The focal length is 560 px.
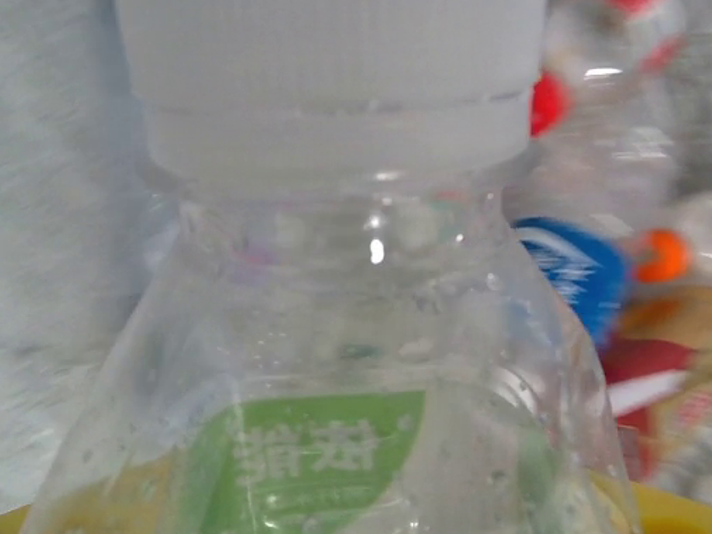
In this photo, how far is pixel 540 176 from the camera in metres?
0.316

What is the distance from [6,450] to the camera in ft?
0.645

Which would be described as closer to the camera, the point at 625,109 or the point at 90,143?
the point at 90,143

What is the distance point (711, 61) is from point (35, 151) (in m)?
0.432

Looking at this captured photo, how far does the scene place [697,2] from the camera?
389 millimetres

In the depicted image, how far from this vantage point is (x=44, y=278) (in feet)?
0.671

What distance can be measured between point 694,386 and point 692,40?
0.258m

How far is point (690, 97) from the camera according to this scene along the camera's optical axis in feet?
1.252

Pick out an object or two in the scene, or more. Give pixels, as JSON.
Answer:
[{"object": "green-label bottle", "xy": [329, 476]}]

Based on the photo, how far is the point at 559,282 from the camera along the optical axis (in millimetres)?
242

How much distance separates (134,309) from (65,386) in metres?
0.037

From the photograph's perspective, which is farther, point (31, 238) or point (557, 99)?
point (557, 99)

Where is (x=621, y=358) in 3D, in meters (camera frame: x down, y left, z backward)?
(0.045, -0.131, -0.268)

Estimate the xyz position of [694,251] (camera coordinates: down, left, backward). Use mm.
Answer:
(-9, -200, -321)

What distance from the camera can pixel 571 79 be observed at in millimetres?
282

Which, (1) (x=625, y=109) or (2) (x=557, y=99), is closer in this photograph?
(2) (x=557, y=99)

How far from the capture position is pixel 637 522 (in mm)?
67
